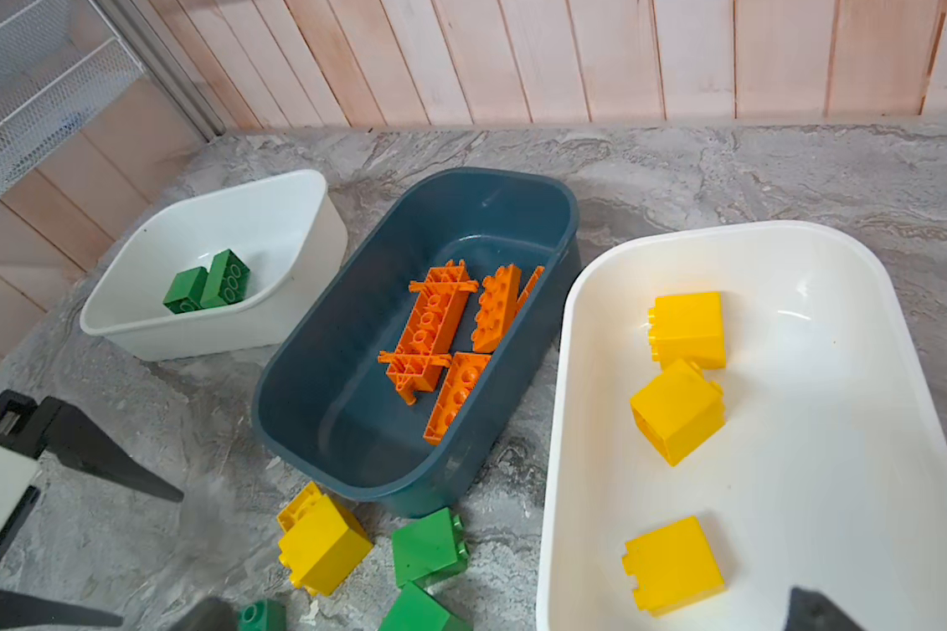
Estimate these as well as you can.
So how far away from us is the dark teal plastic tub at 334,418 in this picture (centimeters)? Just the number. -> 43
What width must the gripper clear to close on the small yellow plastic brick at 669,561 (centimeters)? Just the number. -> 4
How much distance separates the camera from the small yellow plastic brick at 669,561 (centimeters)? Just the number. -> 28
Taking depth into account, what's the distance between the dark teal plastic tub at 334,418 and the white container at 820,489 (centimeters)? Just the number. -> 32
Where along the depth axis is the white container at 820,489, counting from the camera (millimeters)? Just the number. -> 288
